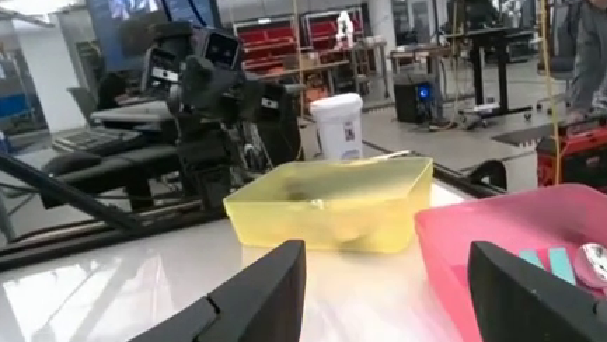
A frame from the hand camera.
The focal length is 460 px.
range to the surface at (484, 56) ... 458.2 centimetres
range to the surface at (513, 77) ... 522.6 centimetres
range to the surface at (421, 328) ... 38.3 centimetres
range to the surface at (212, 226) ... 72.5 centimetres
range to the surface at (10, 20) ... 462.6 centimetres
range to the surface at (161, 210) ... 79.2 centimetres
